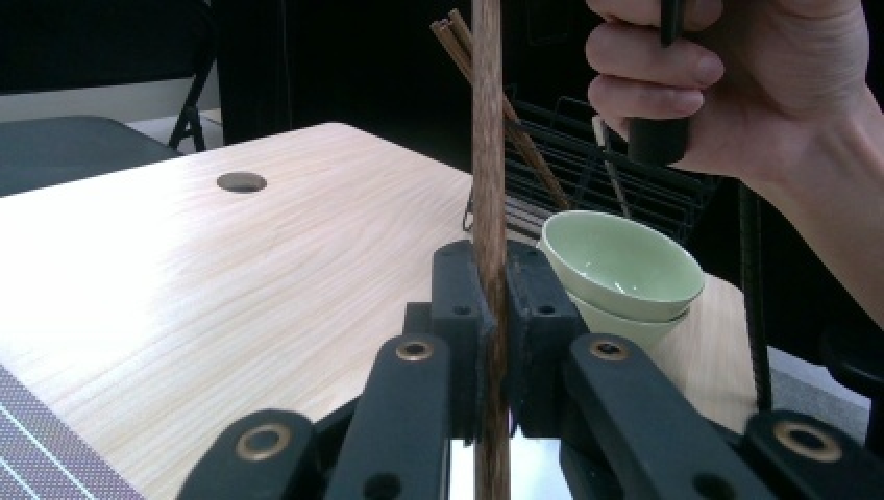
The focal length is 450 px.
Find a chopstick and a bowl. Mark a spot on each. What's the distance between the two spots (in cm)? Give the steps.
Chopstick: at (449, 28), depth ≈ 36.5 cm
Bowl: at (622, 265), depth ≈ 38.7 cm
Gap across the image ≈ 24.4 cm
Depth gap = 38.7 - 36.5 = 2.2 cm
Total distance = √(gap across the image² + depth gap²) = √(24.4² + 2.2²) = 24.5 cm
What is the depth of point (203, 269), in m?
0.35
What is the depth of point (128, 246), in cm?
35.5
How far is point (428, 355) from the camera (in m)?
0.07
